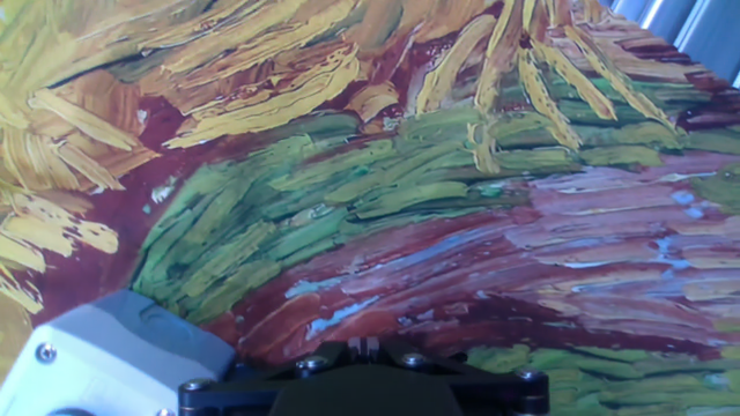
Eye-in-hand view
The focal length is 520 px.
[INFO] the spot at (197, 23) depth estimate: 26.2 cm.
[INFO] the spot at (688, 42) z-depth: 27.2 cm.
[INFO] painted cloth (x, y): (464, 198)
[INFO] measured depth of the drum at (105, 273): Not in frame.
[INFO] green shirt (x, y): Not visible.
